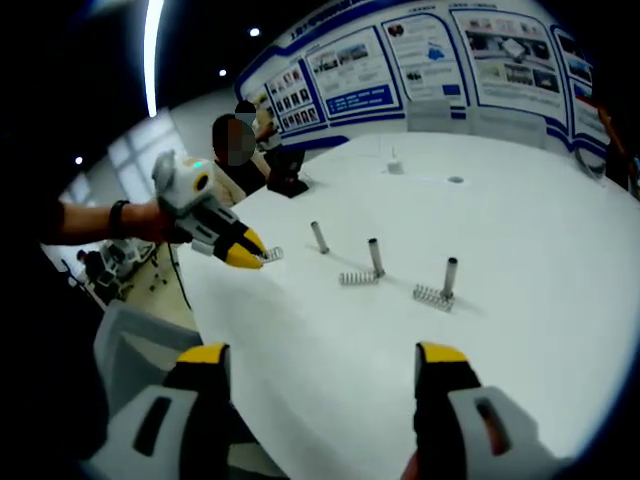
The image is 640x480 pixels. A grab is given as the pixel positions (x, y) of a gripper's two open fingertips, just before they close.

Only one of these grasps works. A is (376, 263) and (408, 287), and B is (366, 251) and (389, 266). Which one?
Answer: B

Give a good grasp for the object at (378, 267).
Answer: [[362, 250], [389, 270]]

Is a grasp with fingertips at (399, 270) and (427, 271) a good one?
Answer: No

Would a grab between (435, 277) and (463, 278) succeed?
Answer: Yes

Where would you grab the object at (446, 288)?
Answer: [[435, 269], [463, 292]]

